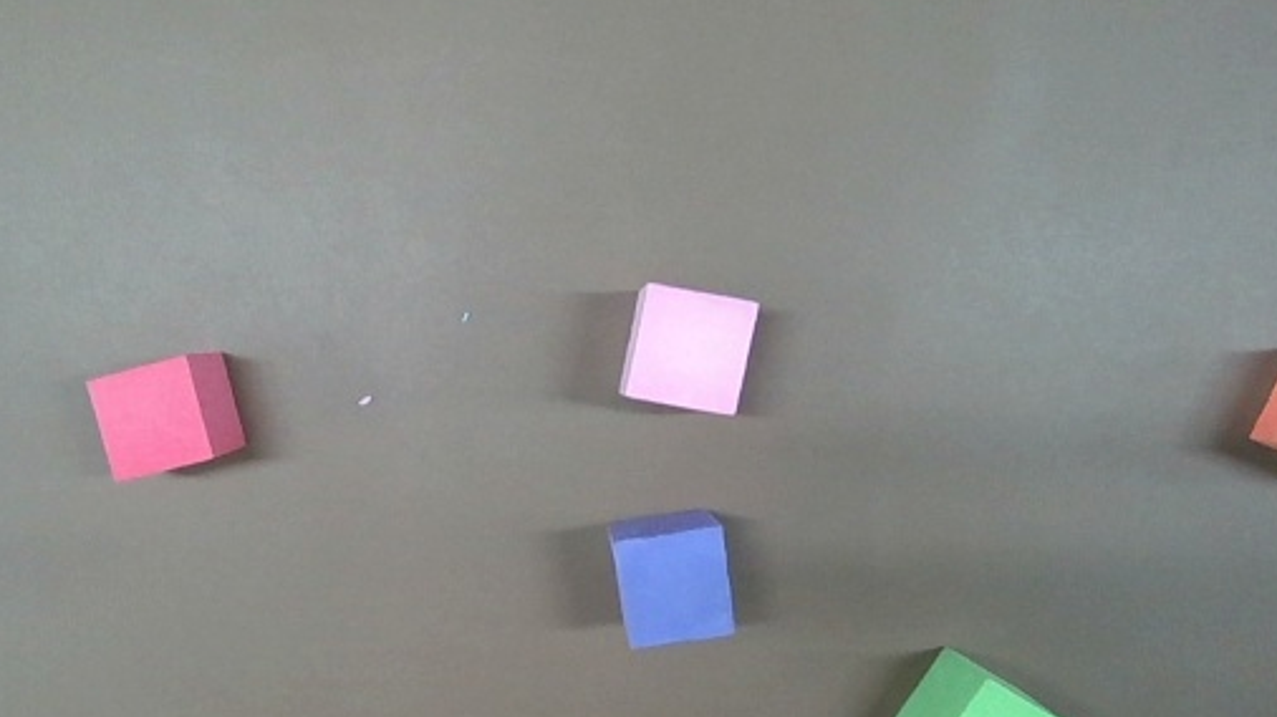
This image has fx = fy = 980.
In a horizontally flipped copy of this photo, which side of the orange cube located at <1275, 432> would the light pink block located at <692, 337> be on: right or left?

right

If this photo were flipped top-to-bottom, would the light-blue cube located at <670, 556> appear to the left or right of the orange cube located at <1275, 432>?

left

